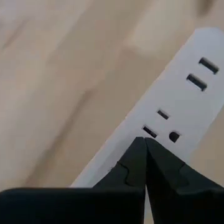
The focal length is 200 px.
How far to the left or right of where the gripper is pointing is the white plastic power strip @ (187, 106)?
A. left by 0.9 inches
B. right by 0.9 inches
B.
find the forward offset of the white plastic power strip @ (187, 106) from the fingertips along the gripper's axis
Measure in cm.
0.7 centimeters
